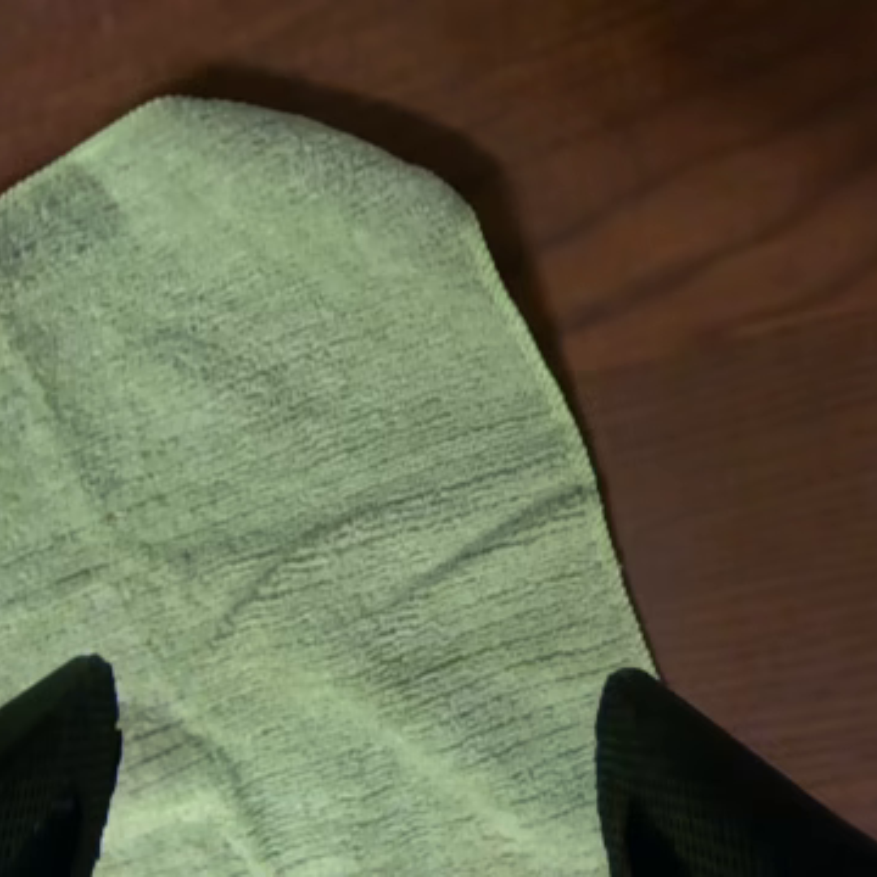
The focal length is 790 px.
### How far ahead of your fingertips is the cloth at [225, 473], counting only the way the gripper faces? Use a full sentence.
Depth-wise, along the approach, the cloth at [225, 473] lies in front of the fingers by 0.148 meters.

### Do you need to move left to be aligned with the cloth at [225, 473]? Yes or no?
Yes

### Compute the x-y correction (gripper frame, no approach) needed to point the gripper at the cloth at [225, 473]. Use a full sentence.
The gripper should go 0.042 meters to the left and 0.043 meters down.

